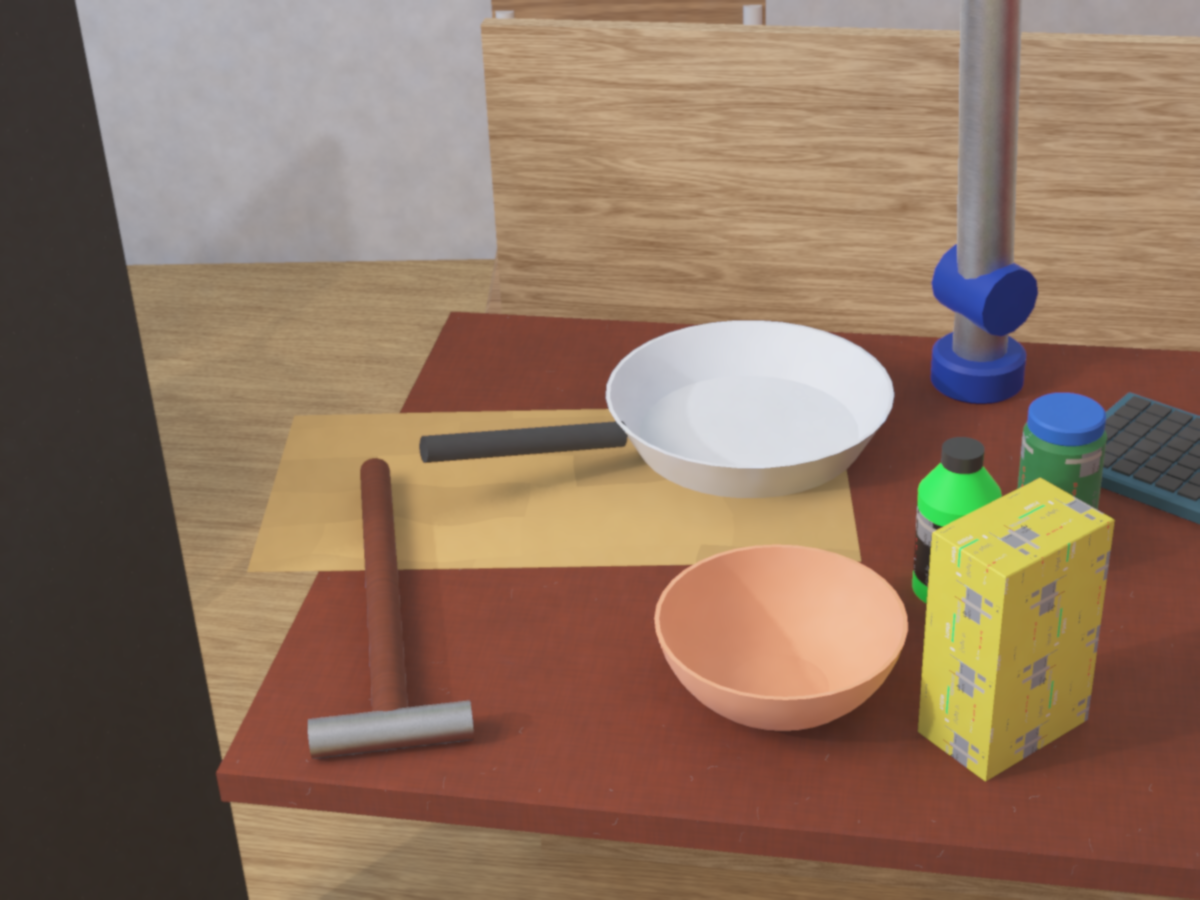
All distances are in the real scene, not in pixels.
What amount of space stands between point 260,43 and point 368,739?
273.4cm

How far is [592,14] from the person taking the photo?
113.37 inches

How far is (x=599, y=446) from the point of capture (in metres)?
1.530

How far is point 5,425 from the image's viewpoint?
1633 millimetres

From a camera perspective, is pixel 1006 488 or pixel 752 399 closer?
pixel 1006 488

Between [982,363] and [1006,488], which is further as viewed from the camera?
[982,363]

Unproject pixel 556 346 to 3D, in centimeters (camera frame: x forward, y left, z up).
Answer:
(174.0, 4.0, 9.6)

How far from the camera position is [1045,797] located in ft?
3.991

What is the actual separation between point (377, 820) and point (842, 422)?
1.216m

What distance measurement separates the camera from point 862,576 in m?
1.328

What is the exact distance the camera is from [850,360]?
1.630 metres

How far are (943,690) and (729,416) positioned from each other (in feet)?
1.451

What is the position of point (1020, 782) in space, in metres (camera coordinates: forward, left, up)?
(1.229, -0.275, -0.218)

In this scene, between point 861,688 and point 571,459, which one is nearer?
point 861,688

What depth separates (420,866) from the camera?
2.493 metres

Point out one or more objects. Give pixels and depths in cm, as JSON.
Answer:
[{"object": "bowl", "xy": [780, 634], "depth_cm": 135.3}, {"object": "pan", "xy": [721, 410], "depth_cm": 162.6}]

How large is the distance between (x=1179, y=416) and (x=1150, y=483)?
107 mm

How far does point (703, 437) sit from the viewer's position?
5.218 ft
